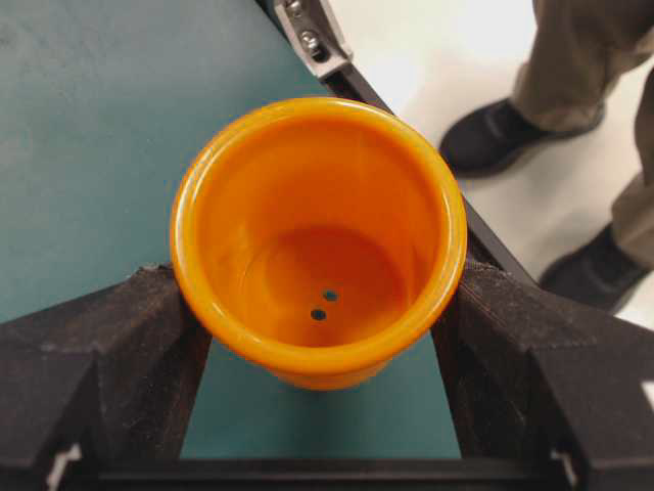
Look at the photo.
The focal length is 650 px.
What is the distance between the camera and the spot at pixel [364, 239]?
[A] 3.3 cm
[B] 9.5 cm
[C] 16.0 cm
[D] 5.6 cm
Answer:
C
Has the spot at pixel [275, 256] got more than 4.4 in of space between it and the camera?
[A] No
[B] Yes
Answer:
B
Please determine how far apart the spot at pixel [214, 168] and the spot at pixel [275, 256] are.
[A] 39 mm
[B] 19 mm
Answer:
A
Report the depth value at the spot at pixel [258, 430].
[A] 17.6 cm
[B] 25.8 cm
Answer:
A
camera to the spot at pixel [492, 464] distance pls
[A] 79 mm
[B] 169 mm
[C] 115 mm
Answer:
A
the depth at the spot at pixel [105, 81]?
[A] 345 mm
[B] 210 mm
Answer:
B
